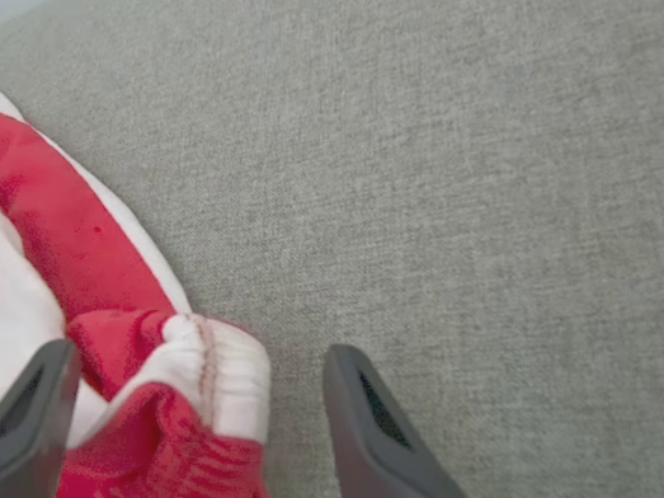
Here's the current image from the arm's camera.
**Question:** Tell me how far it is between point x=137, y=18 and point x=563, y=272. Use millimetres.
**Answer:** 195 millimetres

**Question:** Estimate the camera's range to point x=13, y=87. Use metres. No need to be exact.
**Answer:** 0.26 metres

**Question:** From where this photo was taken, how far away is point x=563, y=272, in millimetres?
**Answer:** 136 millimetres

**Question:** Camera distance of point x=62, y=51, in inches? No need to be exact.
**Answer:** 10 inches

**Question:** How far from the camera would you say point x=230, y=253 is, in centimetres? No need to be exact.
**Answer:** 17 centimetres

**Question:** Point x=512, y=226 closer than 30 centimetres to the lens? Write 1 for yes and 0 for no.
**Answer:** 1

